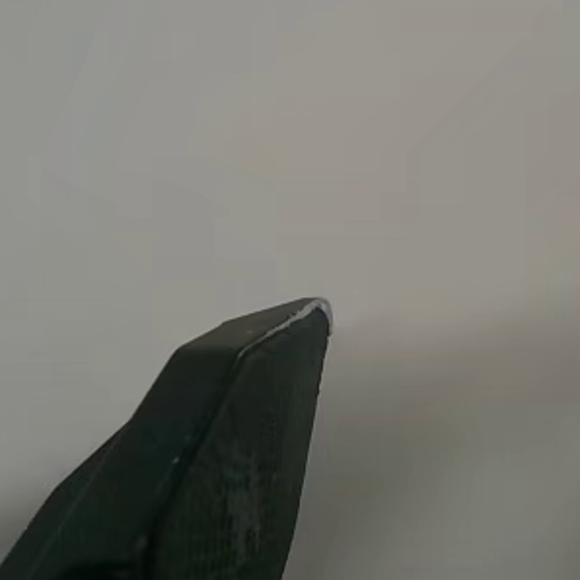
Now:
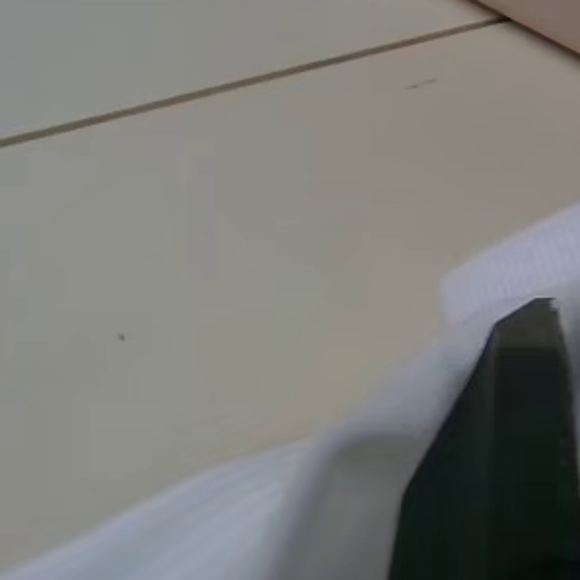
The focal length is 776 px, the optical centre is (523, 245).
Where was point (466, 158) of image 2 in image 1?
out of view
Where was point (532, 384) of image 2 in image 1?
on the gripper
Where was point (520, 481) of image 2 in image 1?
on the gripper
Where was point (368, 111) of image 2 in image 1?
out of view
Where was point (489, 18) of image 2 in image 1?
out of view
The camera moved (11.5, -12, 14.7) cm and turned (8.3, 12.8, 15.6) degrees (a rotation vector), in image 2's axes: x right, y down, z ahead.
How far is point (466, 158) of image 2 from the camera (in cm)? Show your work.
Same point in image 1: out of view, so can't triangulate
Estimated depth ≈ 22.7 cm
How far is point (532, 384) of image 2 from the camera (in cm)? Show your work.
Same point in image 1: it moves with the camera, so can't triangulate
Estimated depth ≈ 7.2 cm
